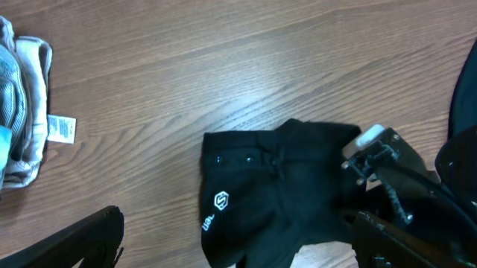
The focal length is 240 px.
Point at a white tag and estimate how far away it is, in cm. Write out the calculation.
Position in the image: (62, 125)
Endpoints: (48, 127), (74, 130)
Span in pixels = √((74 - 48)² + (130 - 127)²) = 26 px
Actual span ≈ 3.7 cm
Distance = focal length × actual span / span in pixels = 240 × 3.7 / 26 = 34.2 cm
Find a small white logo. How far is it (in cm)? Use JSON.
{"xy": [220, 199], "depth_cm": 31.1}
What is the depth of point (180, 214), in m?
0.36
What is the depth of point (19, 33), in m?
0.36
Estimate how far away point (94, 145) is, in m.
0.36
